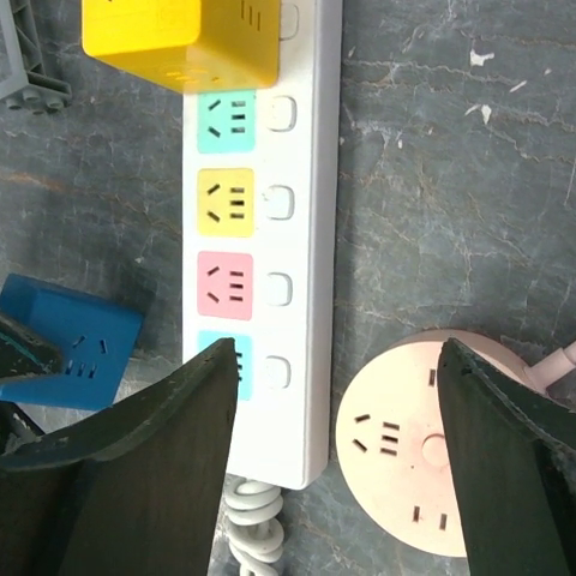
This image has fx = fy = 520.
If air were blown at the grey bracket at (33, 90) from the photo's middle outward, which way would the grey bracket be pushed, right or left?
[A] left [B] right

A

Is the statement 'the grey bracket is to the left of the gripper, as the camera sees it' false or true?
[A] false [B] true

B

